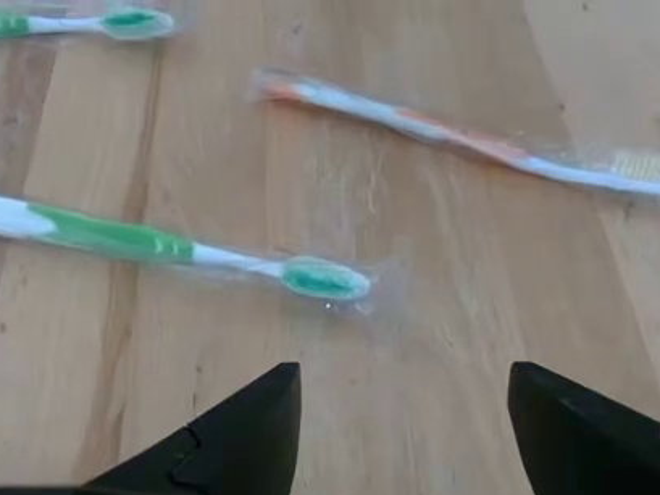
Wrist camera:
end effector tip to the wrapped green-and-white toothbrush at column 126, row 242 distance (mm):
130
